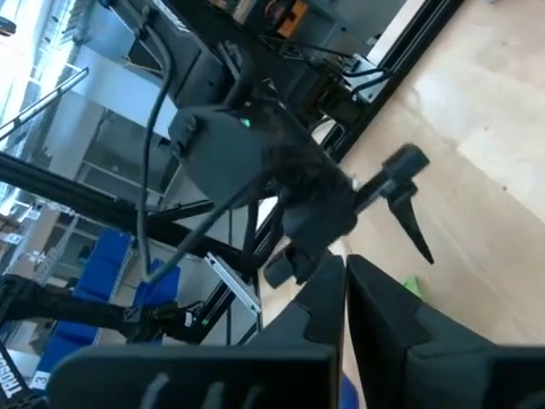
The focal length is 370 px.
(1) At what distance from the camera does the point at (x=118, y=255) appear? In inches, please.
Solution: ~153.0 inches.
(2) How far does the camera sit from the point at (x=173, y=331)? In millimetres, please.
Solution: ~860 millimetres.
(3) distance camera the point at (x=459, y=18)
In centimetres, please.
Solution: ~51.2 centimetres.
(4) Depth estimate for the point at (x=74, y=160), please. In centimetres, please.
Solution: ~486.8 centimetres.
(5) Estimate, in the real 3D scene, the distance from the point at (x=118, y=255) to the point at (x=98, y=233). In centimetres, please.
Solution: ~43.3 centimetres.
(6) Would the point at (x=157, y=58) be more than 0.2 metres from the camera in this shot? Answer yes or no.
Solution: Yes.
